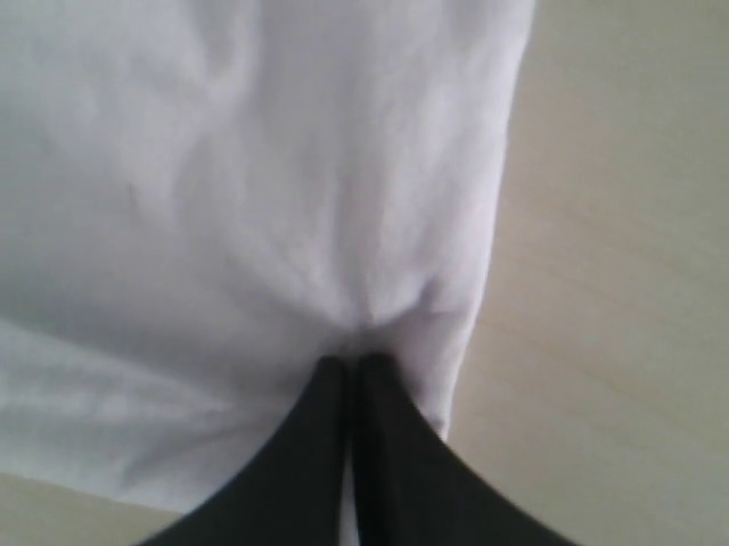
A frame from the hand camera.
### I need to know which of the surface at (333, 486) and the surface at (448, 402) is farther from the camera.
the surface at (448, 402)

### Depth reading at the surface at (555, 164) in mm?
approx. 117 mm

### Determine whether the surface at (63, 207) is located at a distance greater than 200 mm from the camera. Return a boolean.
false

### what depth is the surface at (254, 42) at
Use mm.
approx. 111 mm

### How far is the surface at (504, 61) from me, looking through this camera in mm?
approx. 112 mm

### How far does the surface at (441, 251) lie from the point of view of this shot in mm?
approx. 116 mm

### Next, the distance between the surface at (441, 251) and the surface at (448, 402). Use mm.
approx. 34 mm

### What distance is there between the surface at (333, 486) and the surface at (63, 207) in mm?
approx. 83 mm

